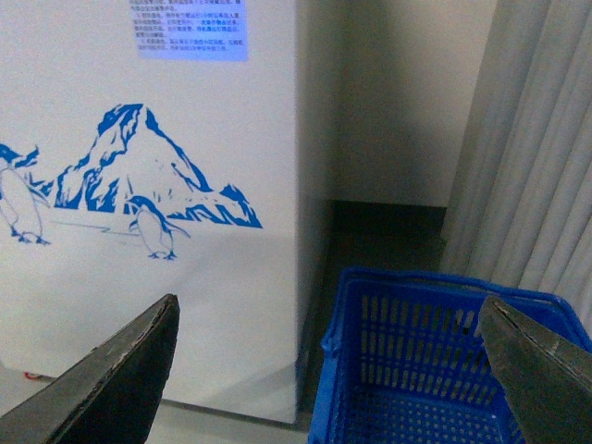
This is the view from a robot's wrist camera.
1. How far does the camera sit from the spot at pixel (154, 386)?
Approximately 3.4 inches.
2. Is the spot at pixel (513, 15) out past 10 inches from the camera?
Yes.
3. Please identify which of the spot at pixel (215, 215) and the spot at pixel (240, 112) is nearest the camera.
The spot at pixel (240, 112).
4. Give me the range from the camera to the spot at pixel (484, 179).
Approximately 31.3 inches.
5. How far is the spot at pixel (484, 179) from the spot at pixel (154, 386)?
Approximately 33.3 inches.
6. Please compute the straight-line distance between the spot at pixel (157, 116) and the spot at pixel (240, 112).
Approximately 3.0 inches.
